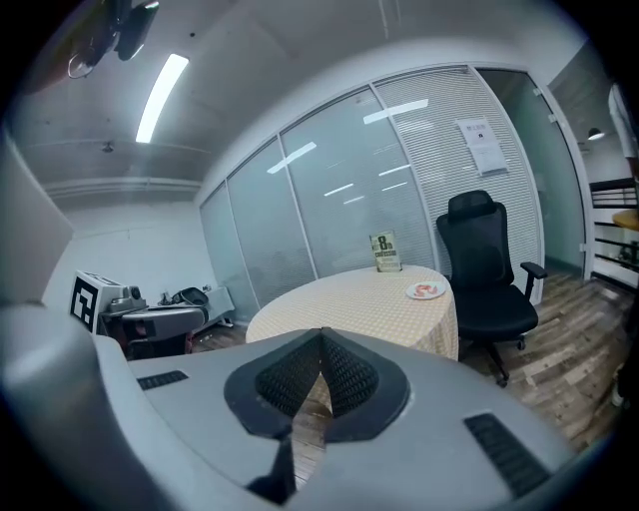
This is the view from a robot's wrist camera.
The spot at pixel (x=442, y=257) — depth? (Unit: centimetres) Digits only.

98.3

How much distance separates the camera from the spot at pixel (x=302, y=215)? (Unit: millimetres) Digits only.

1454

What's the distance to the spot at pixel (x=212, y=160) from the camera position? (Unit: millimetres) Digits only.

1937

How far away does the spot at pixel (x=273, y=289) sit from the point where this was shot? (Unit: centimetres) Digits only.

182.0

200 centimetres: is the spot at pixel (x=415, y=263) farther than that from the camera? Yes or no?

no

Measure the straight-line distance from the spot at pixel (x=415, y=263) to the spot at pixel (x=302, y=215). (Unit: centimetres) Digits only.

111.5

